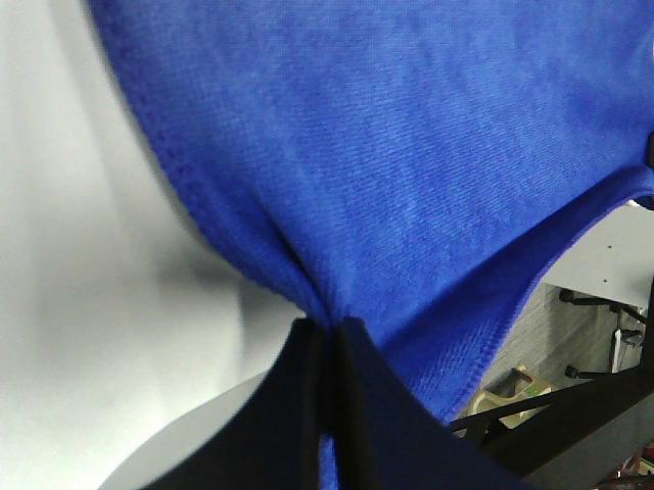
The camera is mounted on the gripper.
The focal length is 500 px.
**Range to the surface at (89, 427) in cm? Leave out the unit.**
11.8

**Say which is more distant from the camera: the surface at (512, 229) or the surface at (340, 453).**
surface at (512, 229)

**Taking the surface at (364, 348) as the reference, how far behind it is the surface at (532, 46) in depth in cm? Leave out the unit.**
11.5

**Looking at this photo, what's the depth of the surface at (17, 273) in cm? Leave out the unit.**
10.2

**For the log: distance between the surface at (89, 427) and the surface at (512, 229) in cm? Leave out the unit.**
17.3

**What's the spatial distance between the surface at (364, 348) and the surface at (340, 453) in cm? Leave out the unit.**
2.0

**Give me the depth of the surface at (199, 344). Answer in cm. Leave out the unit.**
13.4

